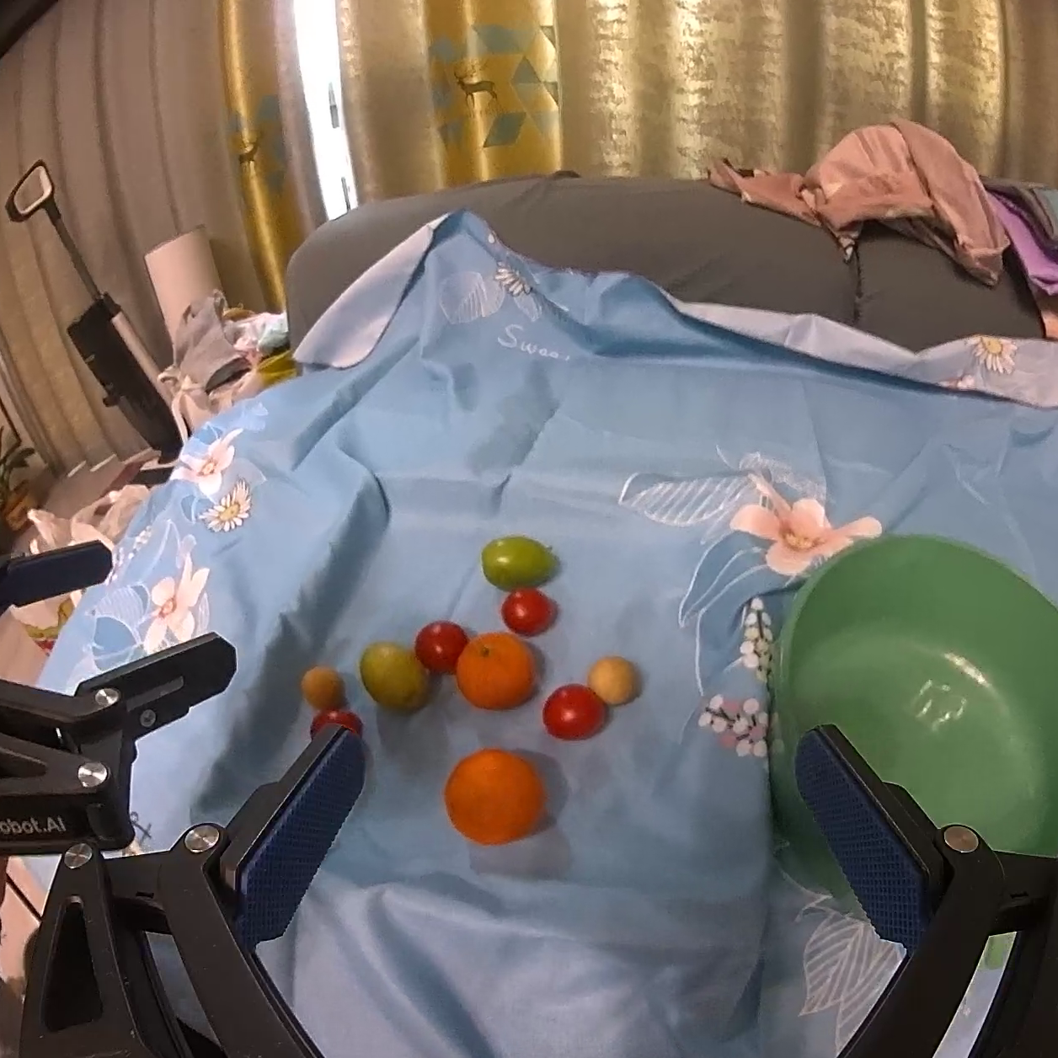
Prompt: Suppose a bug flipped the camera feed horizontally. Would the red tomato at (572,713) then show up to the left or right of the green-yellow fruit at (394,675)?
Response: left

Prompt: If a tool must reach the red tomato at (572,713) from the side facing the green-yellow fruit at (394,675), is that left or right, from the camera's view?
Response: left

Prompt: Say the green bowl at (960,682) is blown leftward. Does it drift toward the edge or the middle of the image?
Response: the middle

